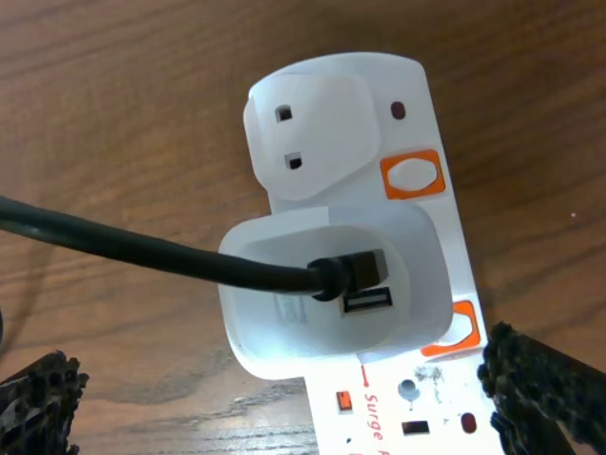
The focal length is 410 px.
**How wide do my fingers need to spread to hold the plug at (311, 118), in centimeters? Leave out the unit.**
4.7

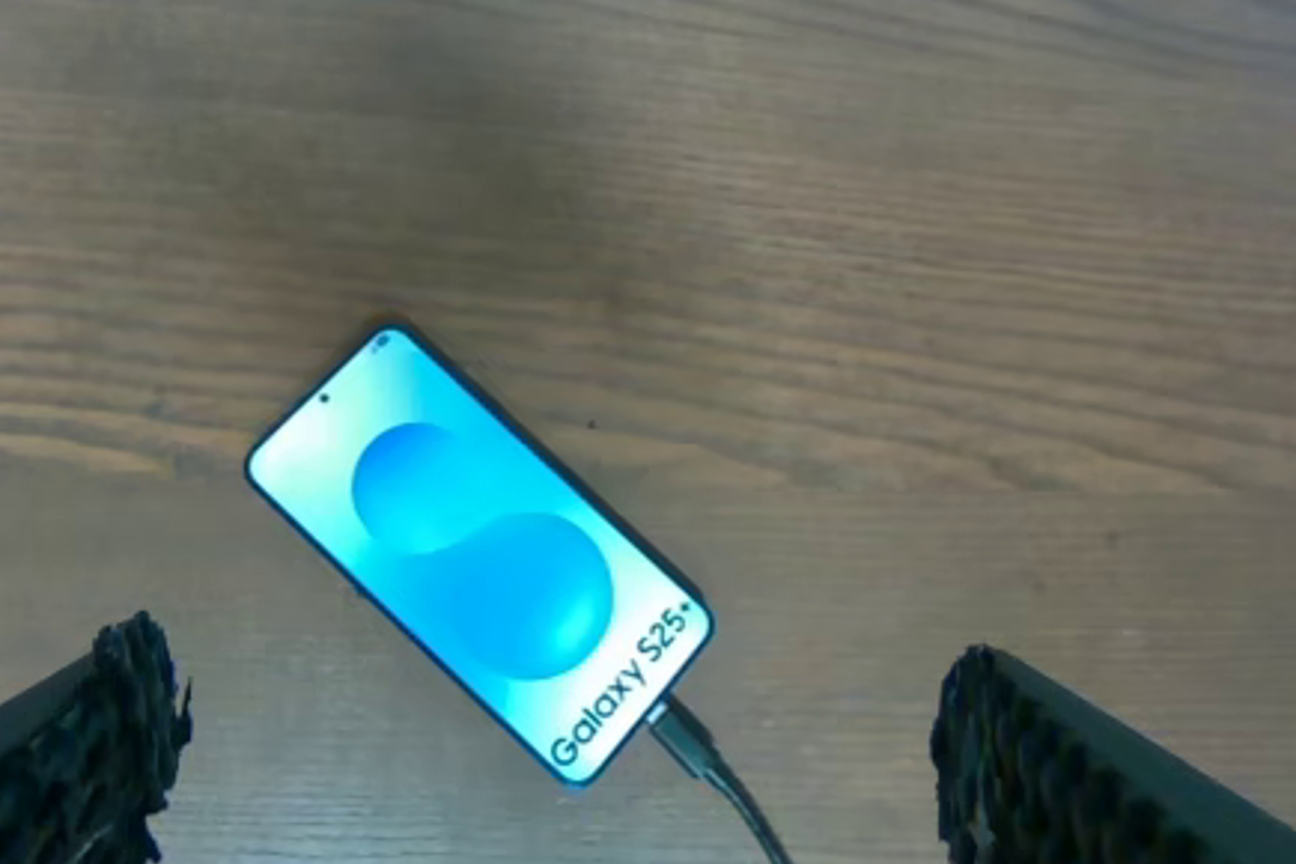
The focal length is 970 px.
**How wide do my fingers need to spread to hold the phone at (409, 478), in centimeters? Leave out the unit.**
7.5

